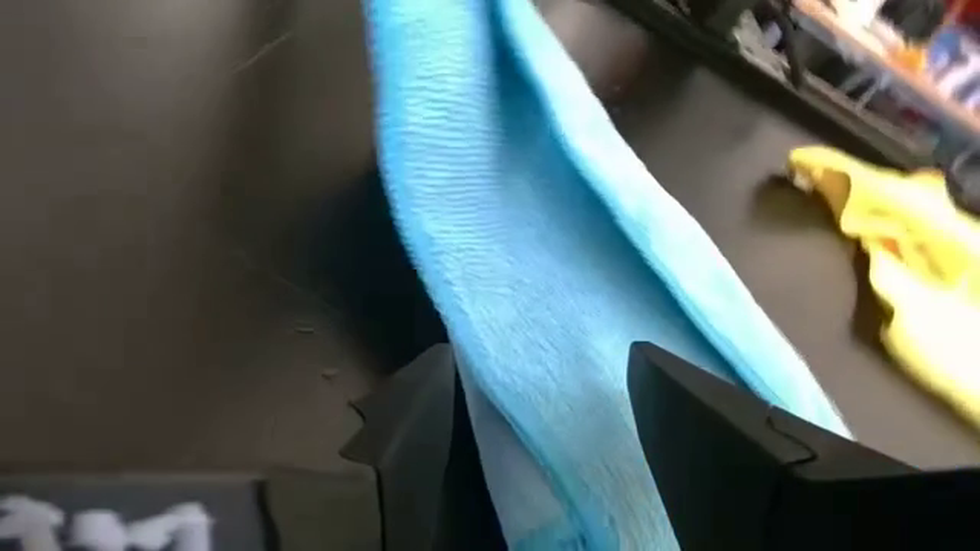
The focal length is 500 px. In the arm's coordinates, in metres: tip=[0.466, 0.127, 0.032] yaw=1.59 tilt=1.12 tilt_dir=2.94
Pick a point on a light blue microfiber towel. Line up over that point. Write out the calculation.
Light blue microfiber towel: pixel (573, 268)
Where the gripper would land: (511, 391)
Offset right in the picture ~ 0.015 m
Offset up in the picture ~ 0.036 m
Picture right, in the arm's axes = (cos(yaw), sin(yaw)) = (cos(1.59), sin(1.59)) = (-0.019, 1.000)
Picture up, in the arm's axes = (-sin(yaw), cos(yaw)) = (-1.000, -0.019)
Move = offset right * picture right + offset up * picture up = 0.015 * (-0.019, 1.000) + 0.036 * (-1.000, -0.019) = (-0.036, 0.014) m
New position = tip + move = (0.466, 0.127) + (-0.036, 0.014) = (0.430, 0.141) m
Distance to move = sqrt((-0.036)**2 + 0.014**2) = 0.039 m
Lined up before moving (within 0.02 m)? 0.039 >= 0.02, so no
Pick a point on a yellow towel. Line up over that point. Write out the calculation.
Yellow towel: pixel (893, 207)
Where the gripper would land: (511, 391)
Offset right in the picture ~ 0.305 m
Offset up in the picture ~ 0.211 m
Picture right, in the arm's axes = (cos(yaw), sin(yaw)) = (cos(1.59), sin(1.59)) = (-0.019, 1.000)
Picture up, in the arm's axes = (-sin(yaw), cos(yaw)) = (-1.000, -0.019)
Move = offset right * picture right + offset up * picture up = 0.305 * (-0.019, 1.000) + 0.211 * (-1.000, -0.019) = (-0.217, 0.301) m
New position = tip + move = (0.466, 0.127) + (-0.217, 0.301) = (0.249, 0.428) m
Distance to move = sqrt((-0.217)**2 + 0.301**2) = 0.371 m
Lined up before moving (within 0.02 m)? 0.371 >= 0.02, so no
